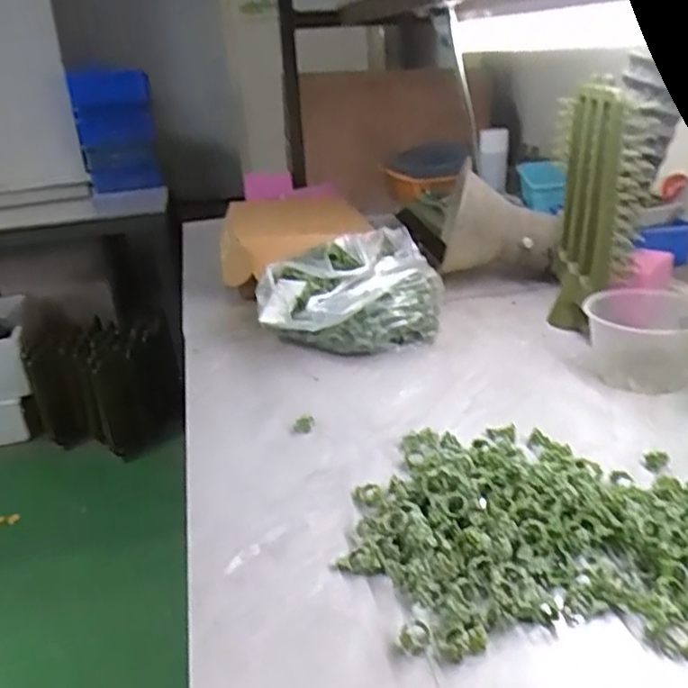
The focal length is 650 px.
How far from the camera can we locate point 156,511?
1830mm

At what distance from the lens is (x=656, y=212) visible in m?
1.147

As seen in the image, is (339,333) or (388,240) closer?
(339,333)

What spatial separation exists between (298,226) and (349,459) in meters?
0.827

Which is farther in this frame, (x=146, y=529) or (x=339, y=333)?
(x=146, y=529)

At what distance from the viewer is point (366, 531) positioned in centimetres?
56.1

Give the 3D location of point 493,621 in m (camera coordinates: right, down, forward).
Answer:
(0.107, 0.200, 0.469)

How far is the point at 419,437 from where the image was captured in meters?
0.687

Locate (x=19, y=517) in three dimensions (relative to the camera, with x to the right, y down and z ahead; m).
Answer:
(-0.915, 0.488, 1.834)

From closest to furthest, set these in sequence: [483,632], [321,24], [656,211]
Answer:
[483,632]
[656,211]
[321,24]

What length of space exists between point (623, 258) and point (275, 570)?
60.3 cm

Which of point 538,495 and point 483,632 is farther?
point 538,495

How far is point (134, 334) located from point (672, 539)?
1787 millimetres

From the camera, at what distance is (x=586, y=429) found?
70.5 centimetres

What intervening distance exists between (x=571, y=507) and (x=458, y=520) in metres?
0.095

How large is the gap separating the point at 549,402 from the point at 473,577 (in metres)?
0.326

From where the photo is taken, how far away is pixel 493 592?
47.8 centimetres

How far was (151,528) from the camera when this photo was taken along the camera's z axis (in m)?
1.802

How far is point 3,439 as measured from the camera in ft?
7.115

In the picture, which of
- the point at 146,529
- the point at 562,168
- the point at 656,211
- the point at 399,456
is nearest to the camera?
the point at 399,456

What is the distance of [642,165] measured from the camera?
0.789 metres

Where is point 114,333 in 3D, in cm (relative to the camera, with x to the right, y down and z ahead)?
(-72.7, -3.3, 206.4)

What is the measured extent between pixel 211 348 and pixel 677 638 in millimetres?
708
